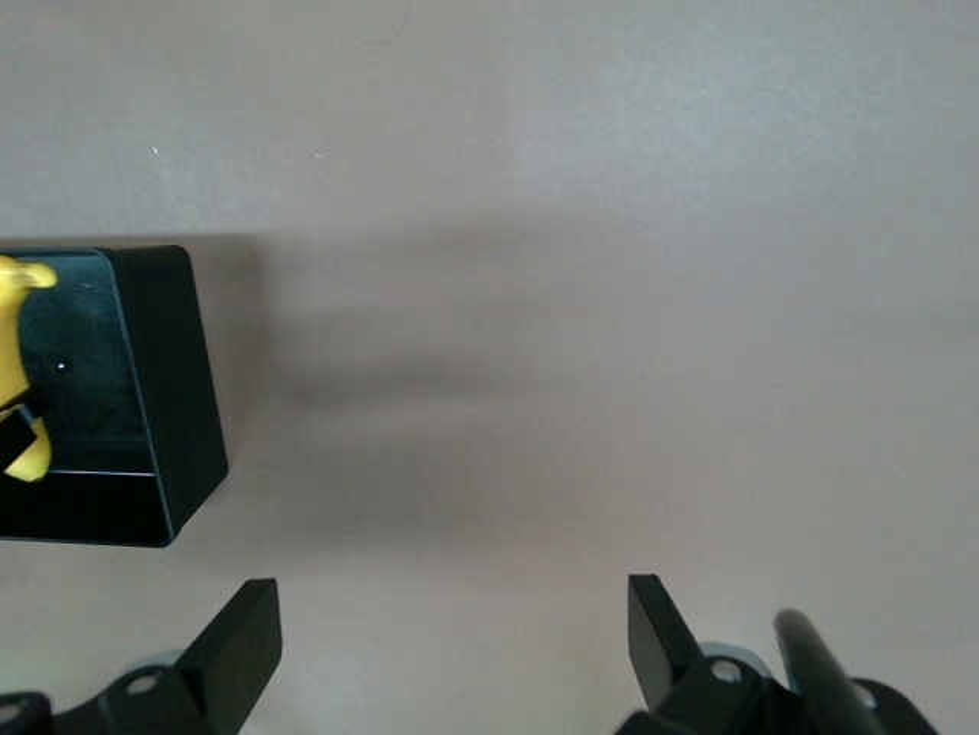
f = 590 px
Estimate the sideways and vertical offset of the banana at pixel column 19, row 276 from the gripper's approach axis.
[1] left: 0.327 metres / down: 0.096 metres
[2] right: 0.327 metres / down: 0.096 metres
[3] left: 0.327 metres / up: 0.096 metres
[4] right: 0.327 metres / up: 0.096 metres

3

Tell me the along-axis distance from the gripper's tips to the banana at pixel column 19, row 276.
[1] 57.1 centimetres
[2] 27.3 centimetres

2

